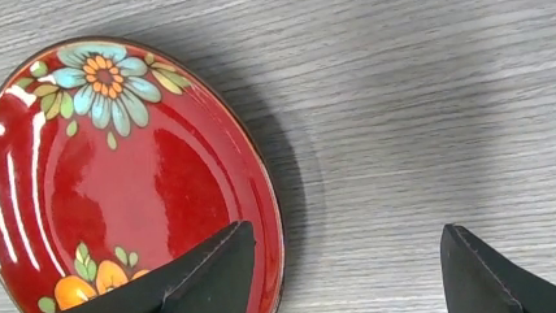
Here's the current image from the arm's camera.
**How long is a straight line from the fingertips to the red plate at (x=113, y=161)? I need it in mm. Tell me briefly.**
Around 129 millimetres, I'd say.

